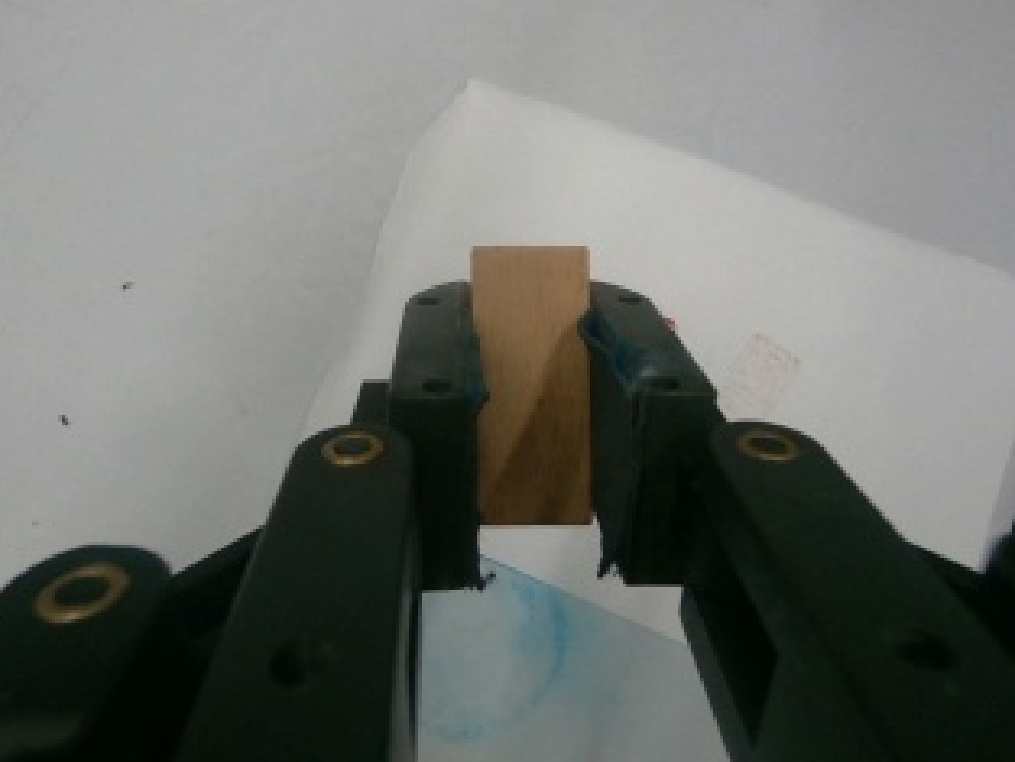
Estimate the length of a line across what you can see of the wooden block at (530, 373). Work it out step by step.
Physical span ≈ 4.0 cm
Opposite edges: (529, 247), (533, 522)
Span in the image = √((533 − 529)² + (522 − 247)²) = 275 px
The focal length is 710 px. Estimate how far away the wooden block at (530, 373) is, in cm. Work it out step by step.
Distance = focal length × physical span / span in the image = 710 × 4.0 / 275 = 10.3 cm
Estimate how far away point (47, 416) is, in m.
0.167
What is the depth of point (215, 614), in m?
0.070
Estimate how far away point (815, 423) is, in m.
0.162
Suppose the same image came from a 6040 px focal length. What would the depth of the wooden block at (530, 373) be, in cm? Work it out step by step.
Distance = focal length × physical span / span in the image = 6040 × 4.0 / 275 = 87.9 cm
